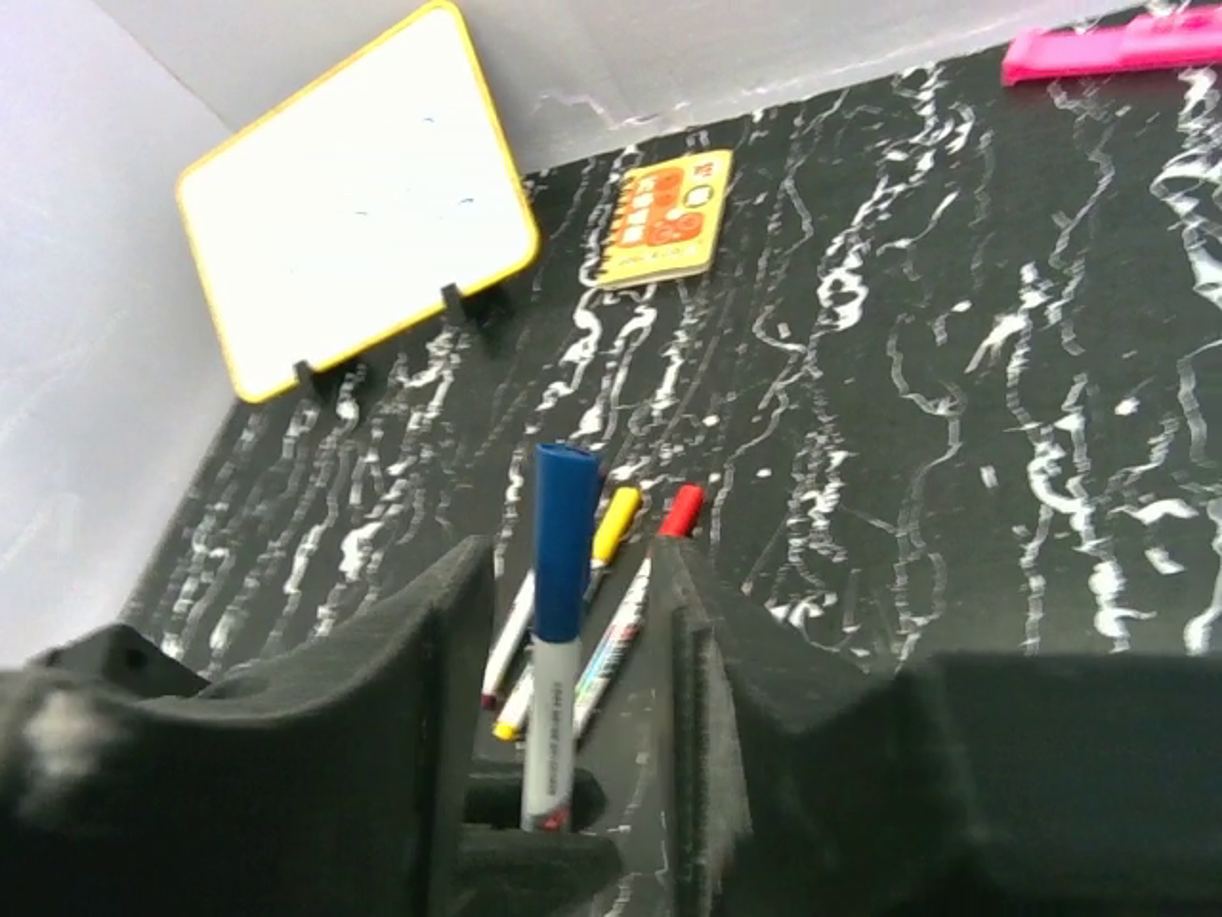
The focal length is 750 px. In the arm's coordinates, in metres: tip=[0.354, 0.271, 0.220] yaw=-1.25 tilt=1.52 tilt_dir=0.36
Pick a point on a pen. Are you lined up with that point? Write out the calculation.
Pen: pixel (680, 520)
Spot straight below the gripper: (571, 550)
Error right in the image ≈ -0.058 m (measured in the arm's xy plane; from this camera angle, the point appears right of the landing spot)
Error up in the image ≈ 0.123 m
Image right, in the arm's axes = (cos(yaw), sin(yaw)) = (cos(-1.25), sin(-1.25)) = (0.315, -0.949)
Image up, in the arm's axes = (-sin(yaw), cos(yaw)) = (0.949, 0.315)
Move = error right · image right + error up · image up = -0.058 · (0.315, -0.949) + 0.123 · (0.949, 0.315) = (0.098, 0.094) m
Goal = tip + move = (0.354, 0.271) + (0.098, 0.094) = (0.452, 0.365) m
Length of the move = √(0.098² + 0.094²) = 0.136 m
Lined up (within 0.02 m)? 0.136 ≥ 0.02, so no
